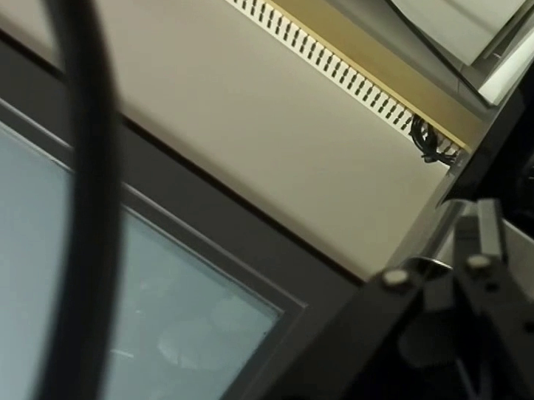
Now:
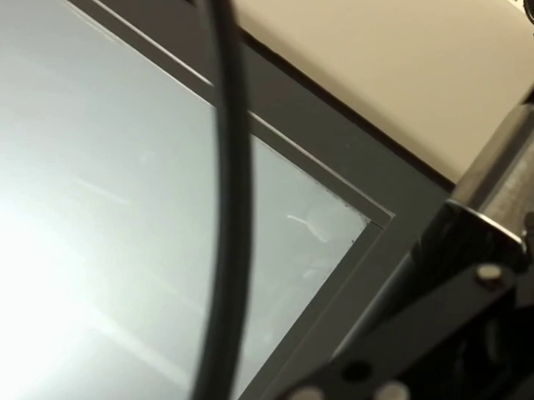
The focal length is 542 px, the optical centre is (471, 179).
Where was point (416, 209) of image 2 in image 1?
[325, 299]
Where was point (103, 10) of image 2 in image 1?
[32, 130]
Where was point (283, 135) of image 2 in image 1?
[206, 239]
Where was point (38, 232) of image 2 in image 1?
out of view
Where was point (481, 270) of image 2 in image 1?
on the gripper
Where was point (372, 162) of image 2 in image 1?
[287, 260]
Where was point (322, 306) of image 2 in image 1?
[238, 395]
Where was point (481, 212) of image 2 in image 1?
[434, 261]
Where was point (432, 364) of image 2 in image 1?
on the gripper
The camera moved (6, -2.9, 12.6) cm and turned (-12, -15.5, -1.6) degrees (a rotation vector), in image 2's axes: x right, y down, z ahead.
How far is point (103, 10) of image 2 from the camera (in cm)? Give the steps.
In image 1: (32, 130)
Lens distortion: small
With the camera's turn undone = (32, 130) rotated by (12, 15.5, 1.6) degrees = (227, 19)
Shift in x = 227 - 103 = 124 px
Pixels from centre = 227 - 471 = -244 px
Depth = (focal length × move right - pixels from centre × move ahead) / shift = (542 × 6 - (-244) × 12.6) / 124 = (3252 - (-3074.4)) / 124 = 6326.4 / 124 = 51.0 cm
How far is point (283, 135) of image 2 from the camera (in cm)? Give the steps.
In image 1: (206, 239)
Lens distortion: small
With the camera's turn undone = (206, 239) rotated by (12, 15.5, 1.6) degrees = (370, 119)
Shift in x = 370 - 283 = 87 px
Pixels from centre = 370 - 471 = -101 px
Depth = (focal length × move right - pixels from centre × move ahead) / shift = (542 × 6 - (-101) × 12.6) / 87 = (3252 - (-1272.6)) / 87 = 4524.6 / 87 = 52.0 cm
